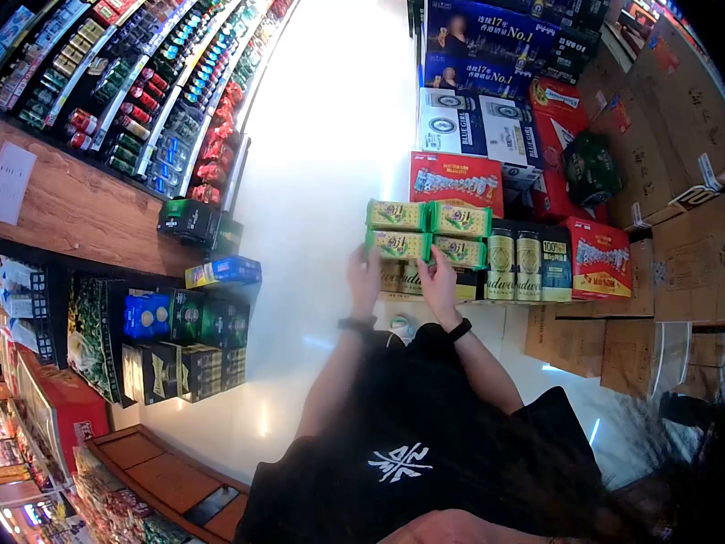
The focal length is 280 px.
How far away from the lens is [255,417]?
1.449m

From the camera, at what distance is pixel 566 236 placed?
0.608 m

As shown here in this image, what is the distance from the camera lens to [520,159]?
71.6 centimetres

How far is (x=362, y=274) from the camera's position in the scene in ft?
1.865

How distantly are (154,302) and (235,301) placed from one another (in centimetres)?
46.9

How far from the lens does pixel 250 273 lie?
4.923ft

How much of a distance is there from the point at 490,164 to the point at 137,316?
1456mm

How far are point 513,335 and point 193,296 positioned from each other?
5.785ft

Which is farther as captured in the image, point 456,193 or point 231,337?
point 231,337

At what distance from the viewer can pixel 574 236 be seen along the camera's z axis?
60.1cm

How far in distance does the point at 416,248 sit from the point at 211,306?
1.242 metres

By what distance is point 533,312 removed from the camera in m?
1.243

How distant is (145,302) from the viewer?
96.1 cm

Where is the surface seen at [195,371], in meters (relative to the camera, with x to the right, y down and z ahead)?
(-0.785, 0.476, 1.091)

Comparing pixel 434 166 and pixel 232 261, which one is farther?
pixel 232 261

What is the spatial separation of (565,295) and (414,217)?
454mm

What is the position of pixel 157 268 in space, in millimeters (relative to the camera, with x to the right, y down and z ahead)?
(-1152, -23, 1258)

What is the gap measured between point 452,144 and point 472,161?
81 millimetres

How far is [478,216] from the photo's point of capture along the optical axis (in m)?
0.555

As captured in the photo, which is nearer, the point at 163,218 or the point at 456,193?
the point at 456,193

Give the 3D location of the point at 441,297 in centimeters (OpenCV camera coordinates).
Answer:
(15.4, 5.0, 52.4)
